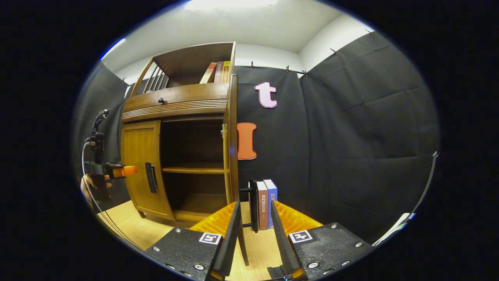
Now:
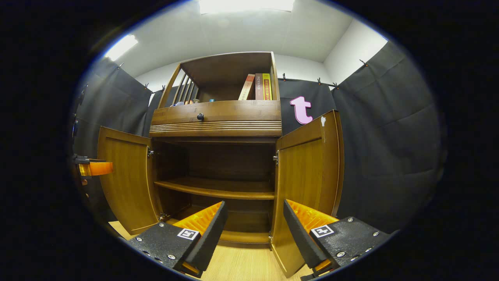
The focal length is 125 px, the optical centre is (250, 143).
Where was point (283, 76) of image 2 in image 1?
[251, 64]
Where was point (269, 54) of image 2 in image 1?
[231, 43]
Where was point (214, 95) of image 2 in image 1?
[182, 83]
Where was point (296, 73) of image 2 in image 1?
[268, 62]
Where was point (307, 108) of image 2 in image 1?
[272, 93]
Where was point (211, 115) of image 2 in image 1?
[170, 98]
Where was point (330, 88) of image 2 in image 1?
[299, 75]
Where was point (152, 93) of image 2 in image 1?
[128, 85]
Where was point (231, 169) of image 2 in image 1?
[196, 151]
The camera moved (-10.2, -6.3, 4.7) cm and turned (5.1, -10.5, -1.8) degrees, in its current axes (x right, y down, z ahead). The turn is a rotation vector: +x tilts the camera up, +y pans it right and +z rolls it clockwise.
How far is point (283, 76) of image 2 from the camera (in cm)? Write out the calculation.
Same point in image 1: (251, 64)
Lens distortion: too large to triangulate
Estimated depth ≈ 110.8 cm
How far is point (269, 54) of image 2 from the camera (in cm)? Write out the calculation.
Same point in image 1: (231, 43)
Lens distortion: too large to triangulate
Estimated depth ≈ 54.9 cm
